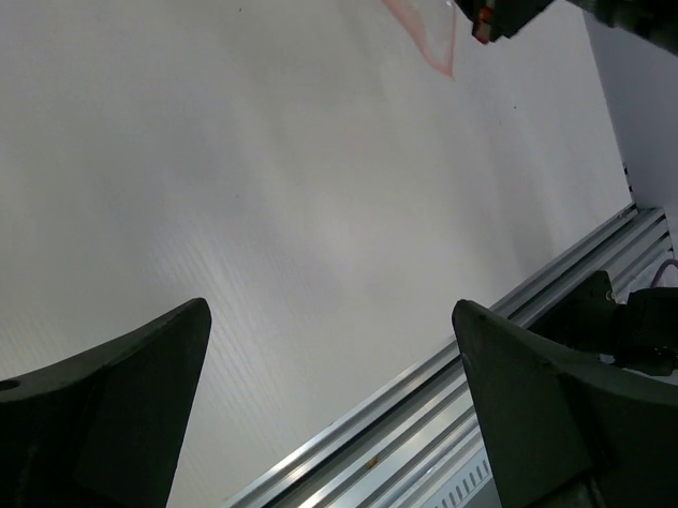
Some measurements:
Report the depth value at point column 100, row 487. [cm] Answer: 8.0 cm.
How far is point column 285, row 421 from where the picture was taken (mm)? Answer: 345 mm.
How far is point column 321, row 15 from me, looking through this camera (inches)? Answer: 14.9 in.
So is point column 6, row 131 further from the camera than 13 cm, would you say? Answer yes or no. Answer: Yes.
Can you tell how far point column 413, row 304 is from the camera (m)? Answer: 0.417 m.
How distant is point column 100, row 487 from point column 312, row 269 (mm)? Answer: 286 mm.
